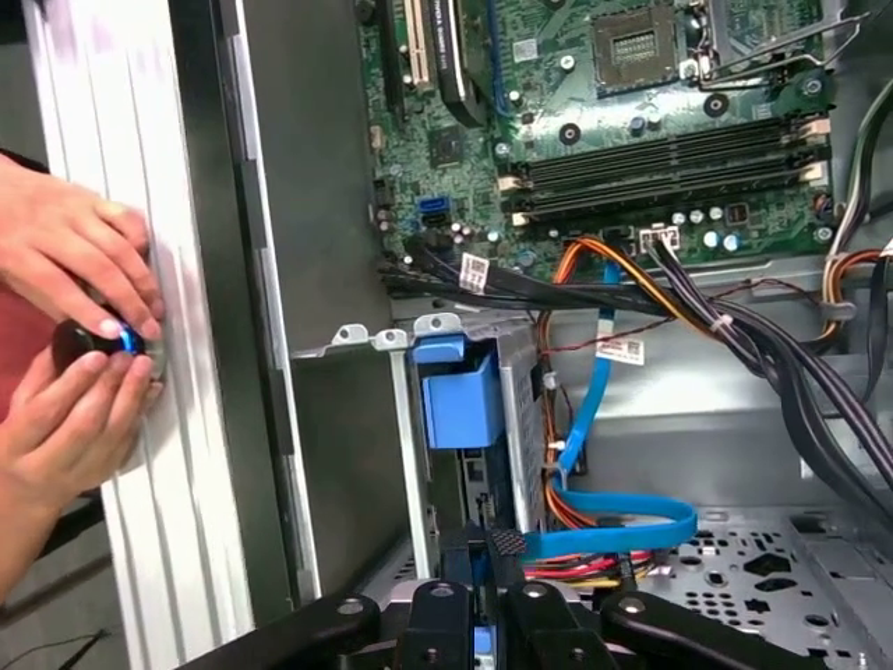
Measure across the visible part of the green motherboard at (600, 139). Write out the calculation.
Physical size: about 24.6 cm
Edges: (370, 139), (828, 139)
Size in pixels = 828 - 370 = 458 px
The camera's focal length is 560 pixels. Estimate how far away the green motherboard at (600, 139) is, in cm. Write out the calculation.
Depth = focal length * physical size / size in pixels = 560 * 24.6 / 458 = 30.1 cm
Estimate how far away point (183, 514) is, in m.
0.440
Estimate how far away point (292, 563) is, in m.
0.206
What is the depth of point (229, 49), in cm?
19.7
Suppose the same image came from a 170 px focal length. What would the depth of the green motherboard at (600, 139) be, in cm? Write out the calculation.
Depth = focal length * physical size / size in pixels = 170 * 24.6 / 458 = 9.1 cm
